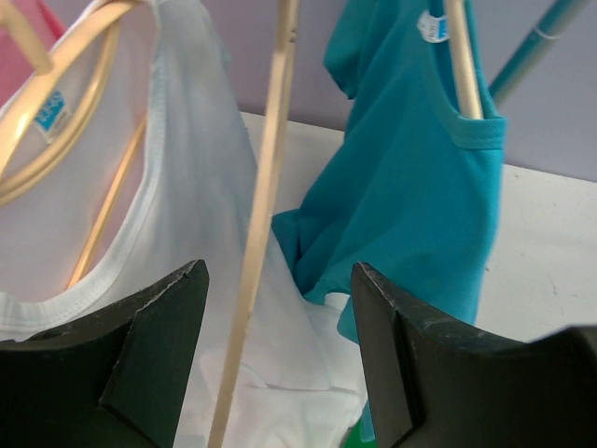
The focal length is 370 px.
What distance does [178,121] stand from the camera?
0.279m

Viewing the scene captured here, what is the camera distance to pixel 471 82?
0.194 meters

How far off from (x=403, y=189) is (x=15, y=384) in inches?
9.54

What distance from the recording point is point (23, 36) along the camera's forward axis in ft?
0.472

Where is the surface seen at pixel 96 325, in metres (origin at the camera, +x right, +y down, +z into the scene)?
(-0.044, 0.022, 0.082)

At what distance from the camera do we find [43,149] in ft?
0.562

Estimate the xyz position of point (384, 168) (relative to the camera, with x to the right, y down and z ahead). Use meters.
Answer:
(0.075, -0.048, 0.296)

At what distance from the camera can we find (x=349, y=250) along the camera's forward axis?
34.2 cm

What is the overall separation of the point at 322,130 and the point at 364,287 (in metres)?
0.595

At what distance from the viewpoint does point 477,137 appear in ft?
0.584

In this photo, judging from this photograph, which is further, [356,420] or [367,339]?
[356,420]

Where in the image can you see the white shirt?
[187,234]

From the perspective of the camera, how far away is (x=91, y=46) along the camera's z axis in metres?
0.187

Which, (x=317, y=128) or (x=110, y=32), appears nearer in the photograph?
(x=110, y=32)

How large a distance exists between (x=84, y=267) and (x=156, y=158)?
90mm

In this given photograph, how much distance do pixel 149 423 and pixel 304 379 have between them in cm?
41.1

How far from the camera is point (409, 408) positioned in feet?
0.243

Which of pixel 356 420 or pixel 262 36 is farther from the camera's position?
pixel 262 36

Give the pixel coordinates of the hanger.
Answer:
(263, 215)
